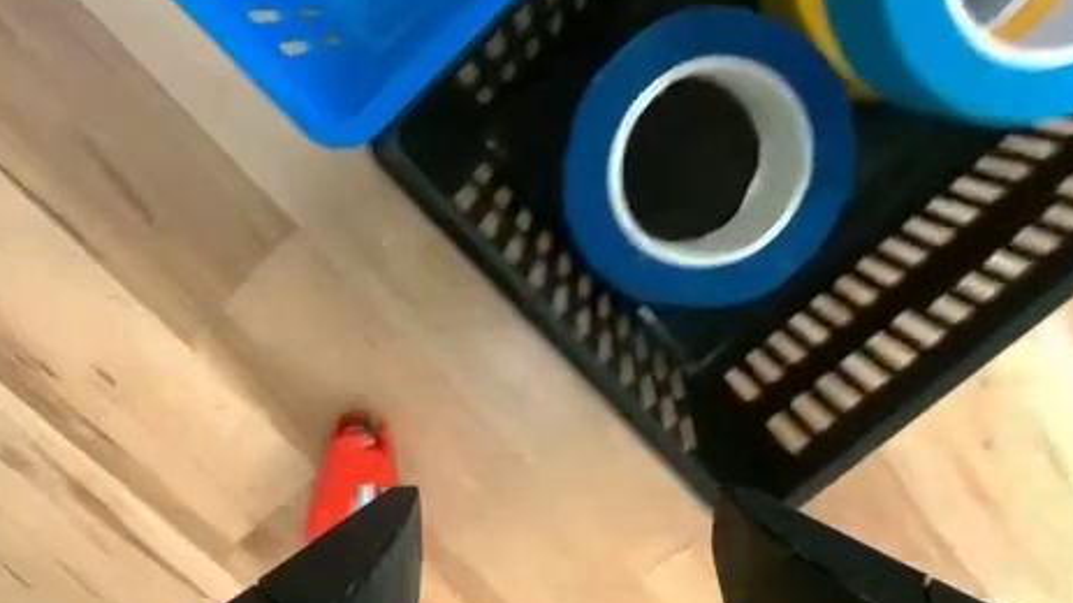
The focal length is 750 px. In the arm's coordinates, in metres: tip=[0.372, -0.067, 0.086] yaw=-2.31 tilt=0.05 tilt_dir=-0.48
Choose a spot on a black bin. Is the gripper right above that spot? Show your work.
Black bin: pixel (561, 293)
Where the gripper would land: (555, 346)
Gap right in the image ≈ -0.002 m
Gap up in the image ≈ 0.023 m
Image right, in the arm's axes = (cos(yaw), sin(yaw)) = (cos(-2.31), sin(-2.31)) = (-0.674, -0.739)
Image up, in the arm's axes = (-sin(yaw), cos(yaw)) = (0.739, -0.674)
Move = gap right * image right + gap up * image up = -0.002 * (-0.674, -0.739) + 0.023 * (0.739, -0.674) = (0.018, -0.014) m
Target = tip + move = (0.372, -0.067) + (0.018, -0.014) = (0.390, -0.081) m
Distance to move = sqrt(0.018^2 + (-0.014)^2) = 0.023 m
Lined up (within 0.02 m)? 0.023 >= 0.02, so no
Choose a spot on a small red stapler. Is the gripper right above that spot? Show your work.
Small red stapler: pixel (351, 471)
Where the gripper would land: (555, 346)
Gap right in the image ≈ -0.052 m
Gap up in the image ≈ -0.029 m
Image right, in the arm's axes = (cos(yaw), sin(yaw)) = (cos(-2.31), sin(-2.31)) = (-0.674, -0.739)
Image up, in the arm's axes = (-sin(yaw), cos(yaw)) = (0.739, -0.674)
Move = gap right * image right + gap up * image up = -0.052 * (-0.674, -0.739) + (-0.029) * (0.739, -0.674) = (0.014, 0.058) m
Target = tip + move = (0.372, -0.067) + (0.014, 0.058) = (0.386, -0.009) m
Distance to move = sqrt(0.014^2 + 0.058^2) = 0.060 m
Lined up (within 0.02 m)? 0.060 >= 0.02, so no
